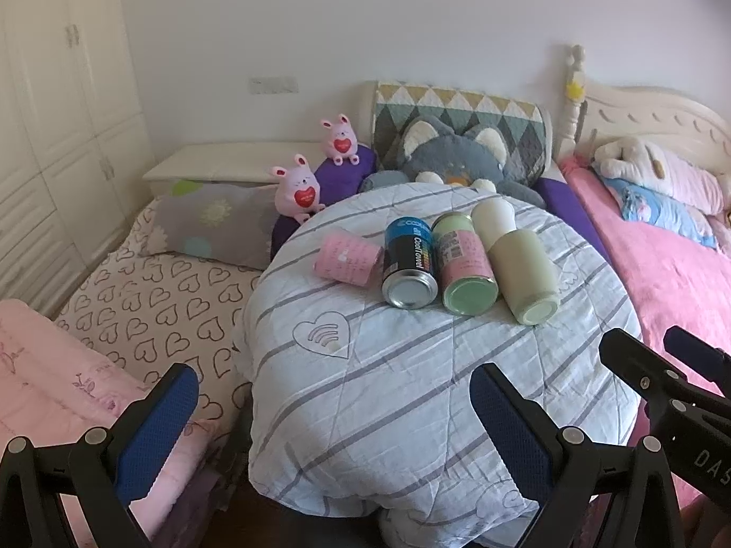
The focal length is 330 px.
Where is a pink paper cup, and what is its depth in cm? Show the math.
Position in the image: (346, 259)
Opposite edges: (320, 249), (373, 267)
Size in pixels = √((373 - 320)² + (267 - 249)²) = 56 px
True size ≈ 6.6 cm
Depth = focal length × true size / size in pixels = 330 × 6.6 / 56 = 38.9 cm
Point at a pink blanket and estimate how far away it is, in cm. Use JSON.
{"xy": [66, 386], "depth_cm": 51.8}
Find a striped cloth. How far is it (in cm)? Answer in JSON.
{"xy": [364, 417], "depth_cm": 28.2}
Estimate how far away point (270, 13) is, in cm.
109.6
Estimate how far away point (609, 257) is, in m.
0.66
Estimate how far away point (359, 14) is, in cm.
101.6
